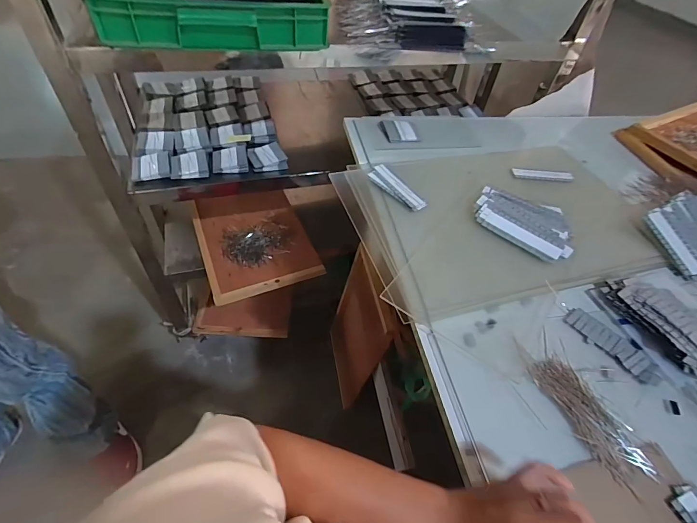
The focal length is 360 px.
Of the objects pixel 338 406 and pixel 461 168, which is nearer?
pixel 461 168

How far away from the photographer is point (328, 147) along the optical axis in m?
0.955

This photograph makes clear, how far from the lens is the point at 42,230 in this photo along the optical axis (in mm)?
1553

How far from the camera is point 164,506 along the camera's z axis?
190 mm

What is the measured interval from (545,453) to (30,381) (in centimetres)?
91.7

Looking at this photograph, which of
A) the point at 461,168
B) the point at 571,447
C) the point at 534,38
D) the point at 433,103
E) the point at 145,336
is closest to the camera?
the point at 571,447

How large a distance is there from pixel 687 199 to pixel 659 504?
545 mm

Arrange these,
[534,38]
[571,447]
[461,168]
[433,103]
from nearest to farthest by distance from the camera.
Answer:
[571,447] < [461,168] < [534,38] < [433,103]

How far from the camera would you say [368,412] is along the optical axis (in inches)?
40.52

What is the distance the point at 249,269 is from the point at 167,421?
25.32 inches

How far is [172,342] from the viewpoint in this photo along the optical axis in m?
1.219

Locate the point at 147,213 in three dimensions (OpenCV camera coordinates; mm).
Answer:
(-582, -138, 1053)

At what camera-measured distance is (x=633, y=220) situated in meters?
0.654

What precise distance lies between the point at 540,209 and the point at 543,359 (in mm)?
299

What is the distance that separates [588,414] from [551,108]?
81.4 cm

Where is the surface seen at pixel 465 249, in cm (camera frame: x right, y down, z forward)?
(17.7, -1.7, 55.5)

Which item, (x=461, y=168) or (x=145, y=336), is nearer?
(x=461, y=168)

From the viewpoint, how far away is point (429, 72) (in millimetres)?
1247

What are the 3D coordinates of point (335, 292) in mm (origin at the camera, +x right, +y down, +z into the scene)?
(-45, 104, 1207)

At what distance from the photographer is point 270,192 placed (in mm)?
1124

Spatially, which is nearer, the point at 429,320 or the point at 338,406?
the point at 429,320

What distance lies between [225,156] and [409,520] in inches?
30.50

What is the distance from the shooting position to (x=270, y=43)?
0.610 m
